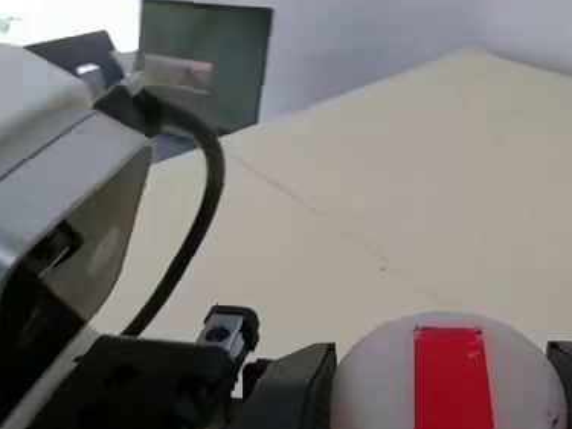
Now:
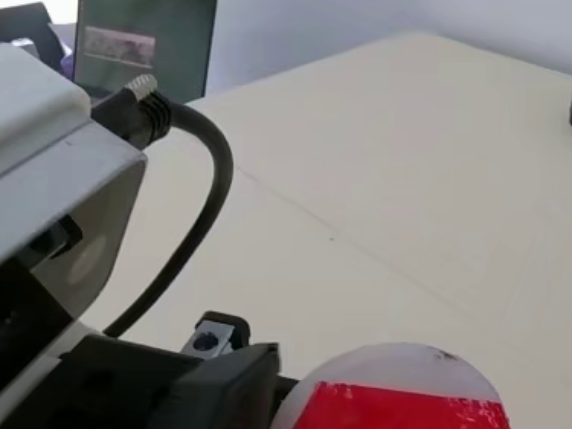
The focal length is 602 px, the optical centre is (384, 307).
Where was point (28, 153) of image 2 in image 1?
moved
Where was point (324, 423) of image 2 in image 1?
moved
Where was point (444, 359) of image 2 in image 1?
moved
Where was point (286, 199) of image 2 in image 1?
[337, 228]
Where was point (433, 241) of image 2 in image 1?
[492, 276]
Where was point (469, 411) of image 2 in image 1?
moved
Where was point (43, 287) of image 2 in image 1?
on the gripper
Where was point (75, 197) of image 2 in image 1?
moved
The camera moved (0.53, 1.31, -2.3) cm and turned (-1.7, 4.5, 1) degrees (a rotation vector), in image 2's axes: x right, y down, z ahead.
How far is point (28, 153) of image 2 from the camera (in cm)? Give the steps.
Match in image 1: it moved, so can't triangulate
Depth by eye ≈ 8.5 cm
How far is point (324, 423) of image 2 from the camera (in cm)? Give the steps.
Match in image 1: it moved, so can't triangulate
Depth by eye ≈ 10.1 cm
